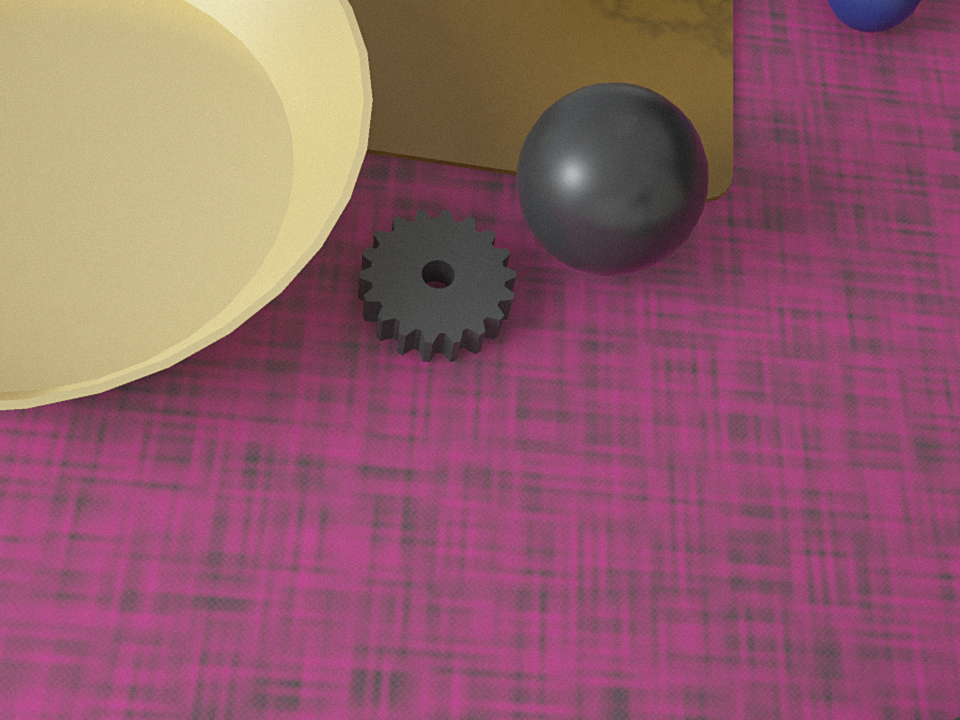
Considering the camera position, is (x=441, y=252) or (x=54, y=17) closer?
(x=441, y=252)

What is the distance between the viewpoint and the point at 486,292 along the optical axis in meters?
0.437

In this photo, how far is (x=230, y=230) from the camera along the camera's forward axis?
17.57 inches

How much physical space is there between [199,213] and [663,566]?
20.3cm

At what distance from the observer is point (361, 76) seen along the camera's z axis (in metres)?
0.433

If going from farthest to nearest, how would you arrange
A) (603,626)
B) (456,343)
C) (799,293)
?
(799,293), (456,343), (603,626)

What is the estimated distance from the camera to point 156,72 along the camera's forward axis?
1.559 ft

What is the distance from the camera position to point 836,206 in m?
0.491

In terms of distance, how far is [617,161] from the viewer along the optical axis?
1.331 ft

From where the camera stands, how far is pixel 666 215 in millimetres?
414

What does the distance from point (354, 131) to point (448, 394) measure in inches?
3.74

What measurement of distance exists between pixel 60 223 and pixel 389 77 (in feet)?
0.453

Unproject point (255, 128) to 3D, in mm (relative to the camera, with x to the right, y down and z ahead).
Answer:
(-84, -86, 468)

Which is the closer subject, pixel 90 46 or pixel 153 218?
pixel 153 218

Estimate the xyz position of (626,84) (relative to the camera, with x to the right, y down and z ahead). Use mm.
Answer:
(50, -93, 426)

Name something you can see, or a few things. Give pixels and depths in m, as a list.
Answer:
- ball (612, 178): 0.406 m

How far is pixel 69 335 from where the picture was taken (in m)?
0.420

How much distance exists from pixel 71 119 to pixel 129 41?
0.138 feet
